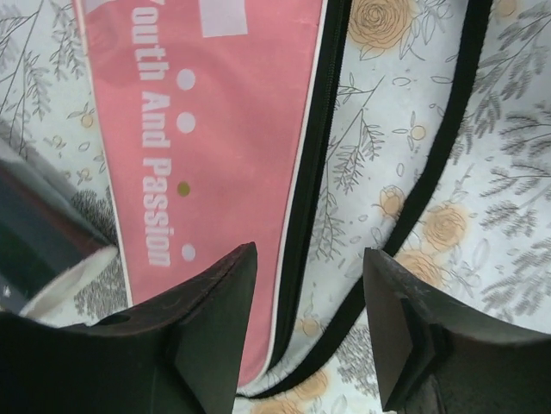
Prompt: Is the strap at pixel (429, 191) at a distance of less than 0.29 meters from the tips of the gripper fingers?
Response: Yes.

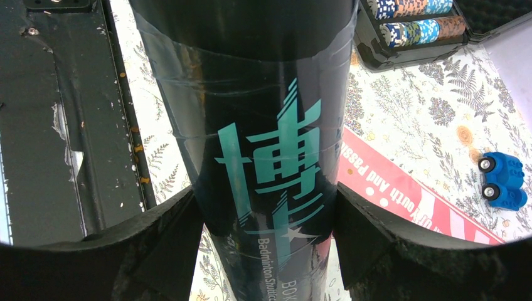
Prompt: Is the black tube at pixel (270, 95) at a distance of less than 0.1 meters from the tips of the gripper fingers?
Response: Yes.

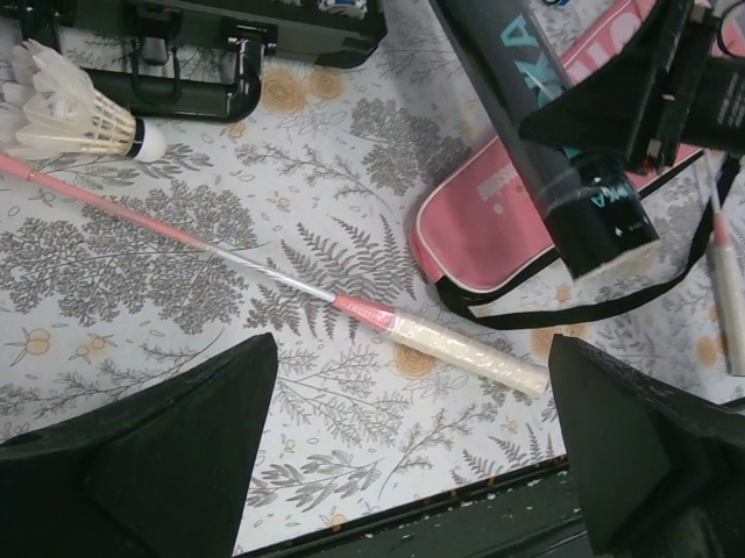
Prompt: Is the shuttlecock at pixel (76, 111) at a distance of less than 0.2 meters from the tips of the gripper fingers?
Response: No.

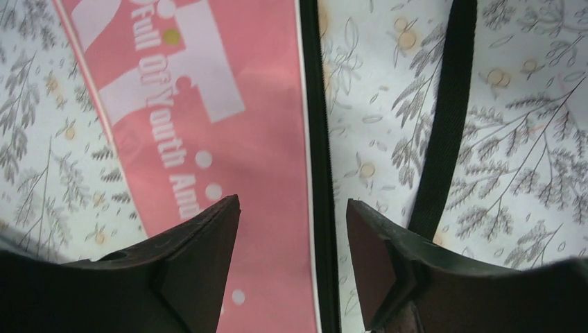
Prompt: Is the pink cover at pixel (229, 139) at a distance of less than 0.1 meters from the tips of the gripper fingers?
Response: Yes.

